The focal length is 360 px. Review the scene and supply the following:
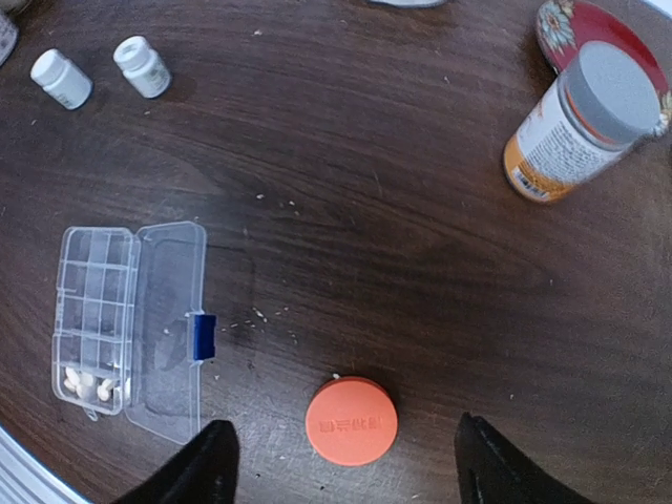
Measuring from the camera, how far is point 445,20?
254 millimetres

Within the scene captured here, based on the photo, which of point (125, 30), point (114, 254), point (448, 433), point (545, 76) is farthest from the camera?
point (125, 30)

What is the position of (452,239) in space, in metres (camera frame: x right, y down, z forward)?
(0.070, -0.006, 0.217)

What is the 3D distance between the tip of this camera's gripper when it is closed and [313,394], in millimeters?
116

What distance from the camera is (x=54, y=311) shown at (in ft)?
0.71

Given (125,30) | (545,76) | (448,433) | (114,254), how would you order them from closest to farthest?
(448,433) < (114,254) < (545,76) < (125,30)

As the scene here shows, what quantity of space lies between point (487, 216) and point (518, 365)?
0.324 ft

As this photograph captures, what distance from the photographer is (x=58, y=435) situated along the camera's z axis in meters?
0.20

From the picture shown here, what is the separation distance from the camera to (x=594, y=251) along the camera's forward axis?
0.695ft

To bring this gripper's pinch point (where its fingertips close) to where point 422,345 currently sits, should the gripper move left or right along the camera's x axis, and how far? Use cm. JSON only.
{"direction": "right", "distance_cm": 4.7}

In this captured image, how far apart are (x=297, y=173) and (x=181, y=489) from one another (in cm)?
19.7

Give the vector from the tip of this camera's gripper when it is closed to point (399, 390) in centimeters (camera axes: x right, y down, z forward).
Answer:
(3.3, 3.0, 10.8)

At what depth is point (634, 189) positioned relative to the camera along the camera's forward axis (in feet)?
0.72

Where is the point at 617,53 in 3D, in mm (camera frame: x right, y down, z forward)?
(139, -98, 122)

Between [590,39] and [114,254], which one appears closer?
[114,254]

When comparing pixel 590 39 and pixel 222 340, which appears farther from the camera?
pixel 590 39

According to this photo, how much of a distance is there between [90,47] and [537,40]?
44.2 centimetres

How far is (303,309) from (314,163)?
95 mm

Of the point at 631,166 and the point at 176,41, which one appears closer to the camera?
the point at 631,166

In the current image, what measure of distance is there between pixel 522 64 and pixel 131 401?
39.4 centimetres

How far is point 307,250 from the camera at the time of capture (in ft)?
0.72

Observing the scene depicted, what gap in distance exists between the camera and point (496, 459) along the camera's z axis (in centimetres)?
7.1

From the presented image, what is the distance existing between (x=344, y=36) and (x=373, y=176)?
12.8 cm

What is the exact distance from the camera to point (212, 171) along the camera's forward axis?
0.23 metres

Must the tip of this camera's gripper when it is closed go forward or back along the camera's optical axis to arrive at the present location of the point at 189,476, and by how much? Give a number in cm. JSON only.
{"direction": "back", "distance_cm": 2.6}

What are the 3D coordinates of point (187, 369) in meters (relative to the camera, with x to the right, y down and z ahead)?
(-0.099, 0.077, 0.206)

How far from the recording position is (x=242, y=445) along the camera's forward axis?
19.6 cm
